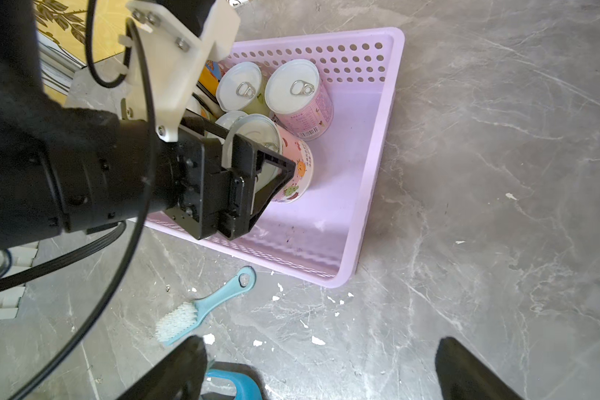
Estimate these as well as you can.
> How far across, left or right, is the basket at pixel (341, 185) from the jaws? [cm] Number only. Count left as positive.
-3.2
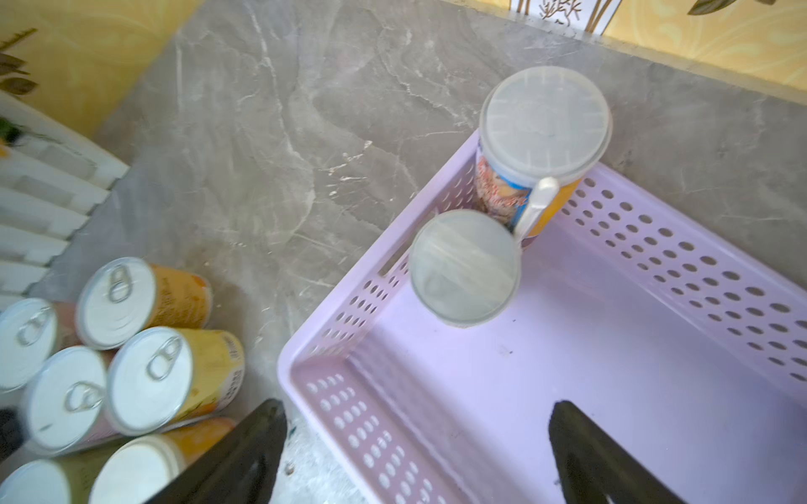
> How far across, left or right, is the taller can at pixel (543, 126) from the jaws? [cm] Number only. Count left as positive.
-6.7
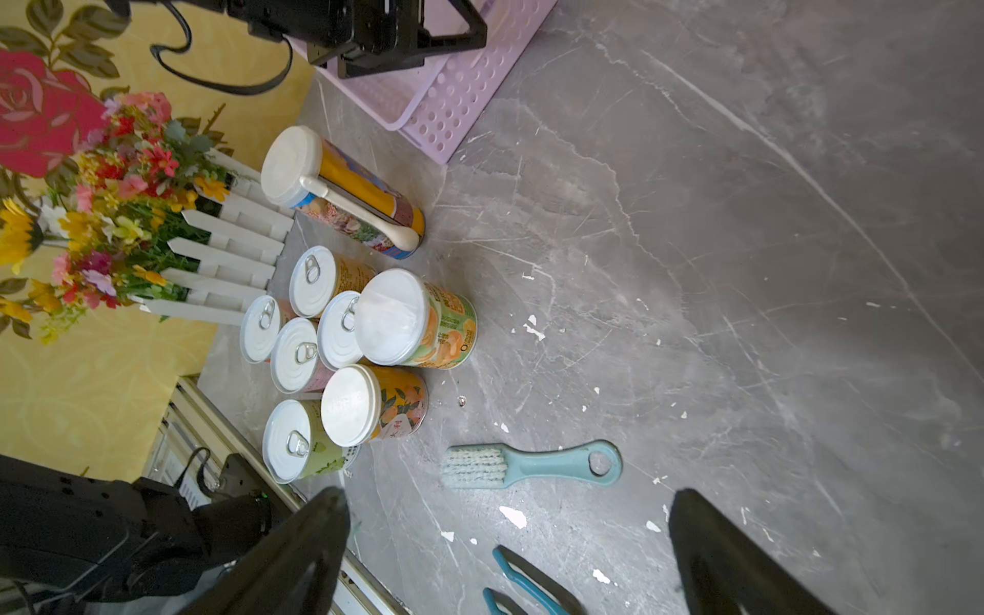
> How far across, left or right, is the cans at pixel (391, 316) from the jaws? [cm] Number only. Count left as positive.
+9.1
